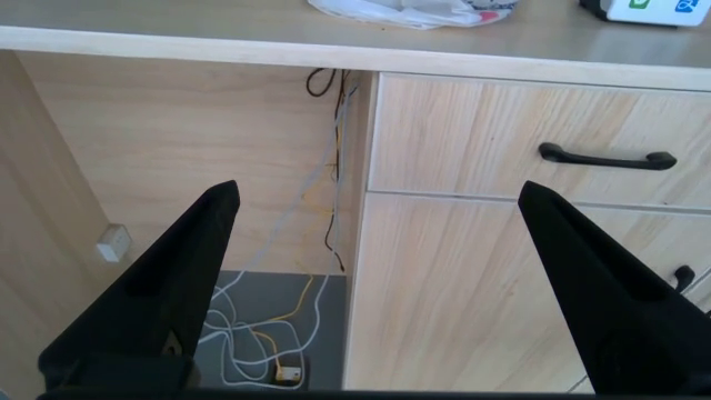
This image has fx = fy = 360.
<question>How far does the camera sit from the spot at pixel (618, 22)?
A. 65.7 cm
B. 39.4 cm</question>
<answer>B</answer>
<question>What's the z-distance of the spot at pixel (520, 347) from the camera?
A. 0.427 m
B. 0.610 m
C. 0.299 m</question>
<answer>B</answer>
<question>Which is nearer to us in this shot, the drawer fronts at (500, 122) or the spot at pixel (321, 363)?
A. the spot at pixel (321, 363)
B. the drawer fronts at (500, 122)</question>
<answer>B</answer>
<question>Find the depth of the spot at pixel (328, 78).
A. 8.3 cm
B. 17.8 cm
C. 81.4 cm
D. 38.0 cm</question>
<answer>C</answer>
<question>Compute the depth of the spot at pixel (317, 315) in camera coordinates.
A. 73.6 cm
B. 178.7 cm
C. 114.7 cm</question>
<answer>C</answer>
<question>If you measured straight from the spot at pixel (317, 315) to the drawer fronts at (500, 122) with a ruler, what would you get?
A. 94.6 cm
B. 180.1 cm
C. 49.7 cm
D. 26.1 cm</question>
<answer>A</answer>
